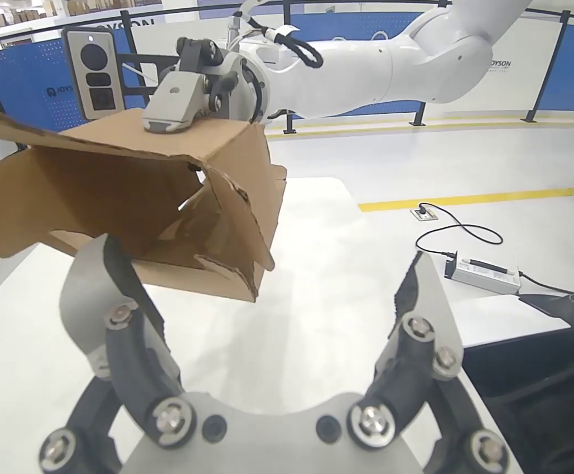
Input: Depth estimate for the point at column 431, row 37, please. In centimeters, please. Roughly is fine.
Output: About 36cm.
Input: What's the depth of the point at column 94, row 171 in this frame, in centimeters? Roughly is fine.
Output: Close to 13cm.
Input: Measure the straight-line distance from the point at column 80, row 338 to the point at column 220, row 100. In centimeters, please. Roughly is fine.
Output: 15cm or so.
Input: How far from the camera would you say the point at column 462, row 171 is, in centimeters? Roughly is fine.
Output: 215cm from the camera.
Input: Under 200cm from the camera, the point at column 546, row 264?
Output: Yep
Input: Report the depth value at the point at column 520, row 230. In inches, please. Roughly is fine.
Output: The point at column 520, row 230 sits about 59in away.
